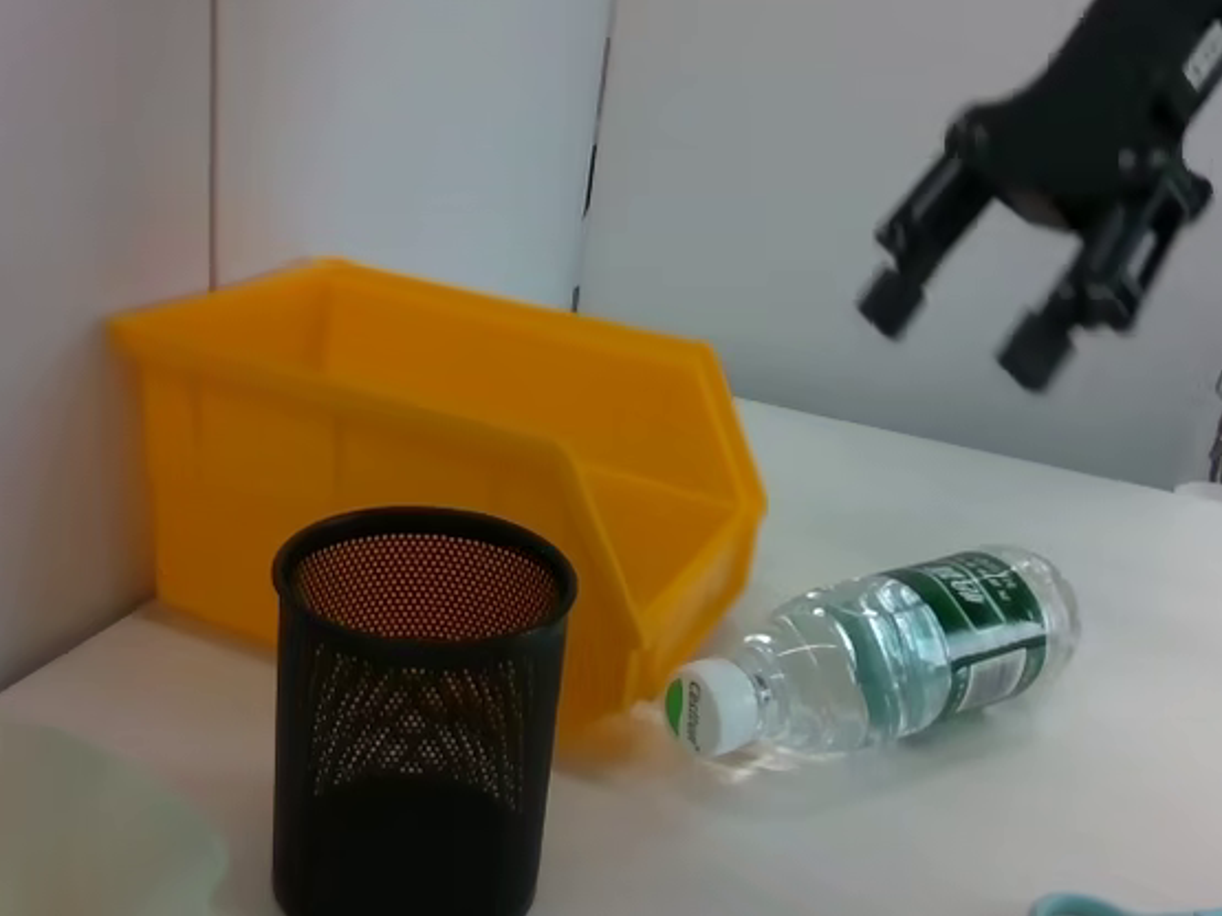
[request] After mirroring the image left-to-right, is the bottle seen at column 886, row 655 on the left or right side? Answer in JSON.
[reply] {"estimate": "left"}
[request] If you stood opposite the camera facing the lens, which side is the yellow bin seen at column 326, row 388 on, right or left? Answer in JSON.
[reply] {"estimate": "right"}
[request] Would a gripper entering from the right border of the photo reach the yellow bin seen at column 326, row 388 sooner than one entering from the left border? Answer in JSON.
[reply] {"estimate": "no"}
